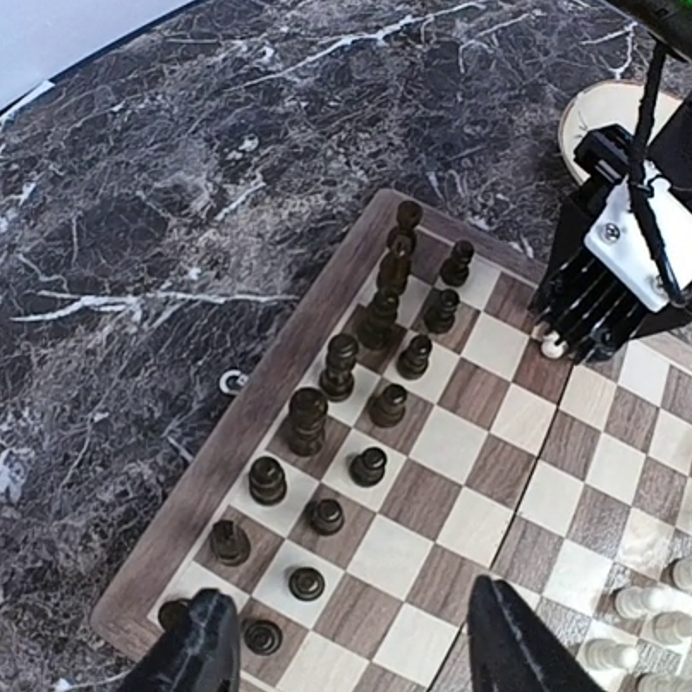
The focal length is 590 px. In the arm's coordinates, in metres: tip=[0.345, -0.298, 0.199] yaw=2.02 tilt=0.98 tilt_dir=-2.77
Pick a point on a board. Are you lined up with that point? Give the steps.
Board: pixel (548, 476)
Spot straight below the gripper: (314, 622)
Offset right in the image ≈ 0.114 m
Offset up in the image ≈ 0.065 m
Image right, in the arm's axes = (cos(yaw), sin(yaw)) = (cos(2.02), sin(2.02)) = (-0.434, 0.901)
Image up, in the arm's axes = (-sin(yaw), cos(yaw)) = (-0.901, -0.434)
Move = offset right × image right + offset up × image up = 0.114 × (-0.434, 0.901) + 0.065 × (-0.901, -0.434) = (-0.108, 0.075) m
New position = tip + move = (0.345, -0.298) + (-0.108, 0.075) = (0.237, -0.223) m
Distance to move = √((-0.108)² + 0.075²) = 0.131 m
Lined up (within 0.02 m)? 0.131 ≥ 0.02, so no
